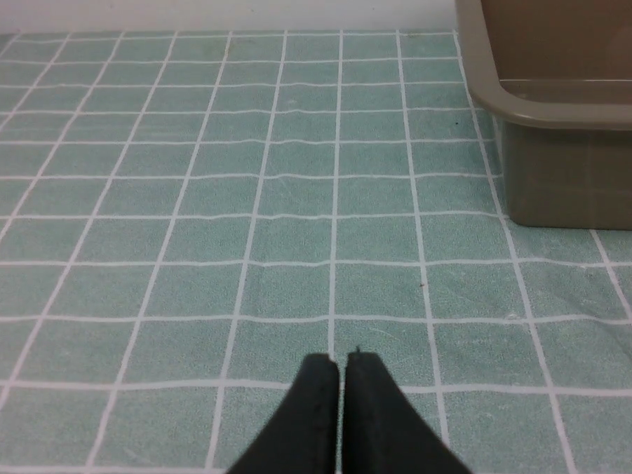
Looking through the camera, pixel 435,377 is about 282mm away.
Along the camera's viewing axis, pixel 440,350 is 294mm out.
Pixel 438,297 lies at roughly 319mm from the camera.
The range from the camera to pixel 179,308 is 315mm.
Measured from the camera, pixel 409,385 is 279mm away.
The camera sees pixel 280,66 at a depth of 509mm.
